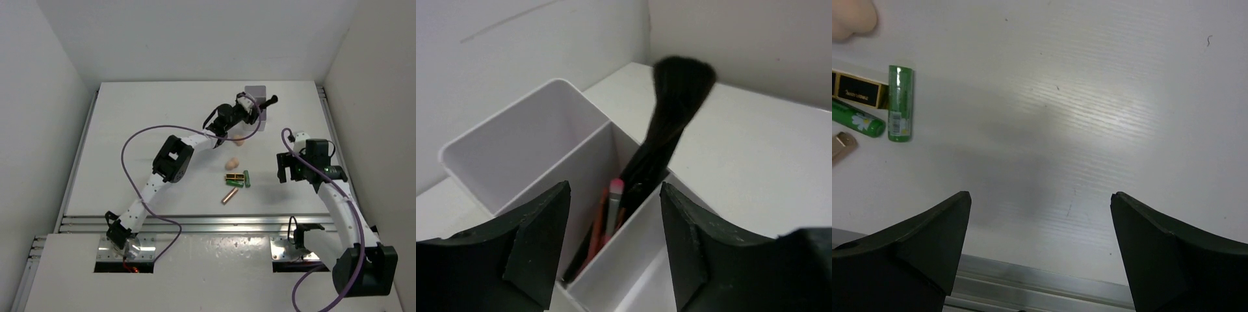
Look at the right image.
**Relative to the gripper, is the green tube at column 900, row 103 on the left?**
yes

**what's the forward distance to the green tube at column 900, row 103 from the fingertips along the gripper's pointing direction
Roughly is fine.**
around 4 in

